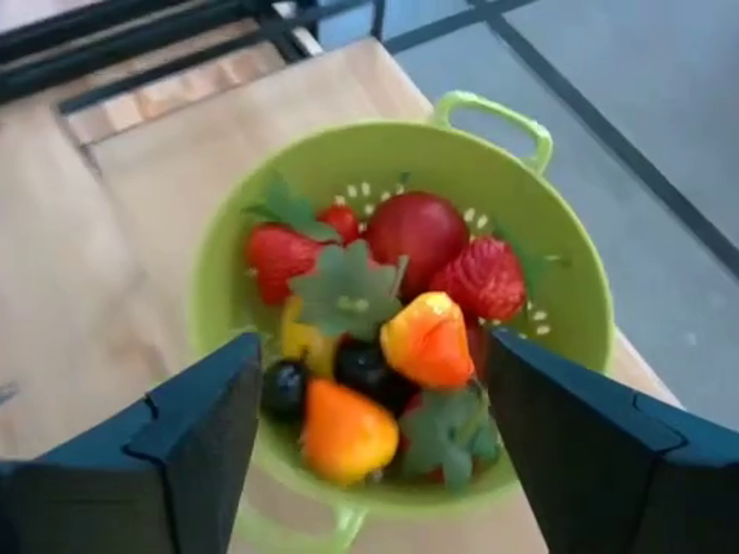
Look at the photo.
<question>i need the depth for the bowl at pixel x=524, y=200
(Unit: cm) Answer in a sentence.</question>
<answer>Measured from the camera, the bowl at pixel x=524, y=200 is 20.8 centimetres away.</answer>
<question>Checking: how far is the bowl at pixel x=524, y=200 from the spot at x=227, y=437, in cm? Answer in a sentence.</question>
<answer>Going straight from the bowl at pixel x=524, y=200 to the spot at x=227, y=437 covers 16.5 centimetres.</answer>
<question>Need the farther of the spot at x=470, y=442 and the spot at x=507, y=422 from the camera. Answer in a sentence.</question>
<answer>Of the spot at x=470, y=442 and the spot at x=507, y=422, the one with the larger depth is the spot at x=470, y=442.</answer>
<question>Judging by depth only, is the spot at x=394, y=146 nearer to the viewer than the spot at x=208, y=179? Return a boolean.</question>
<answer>True</answer>
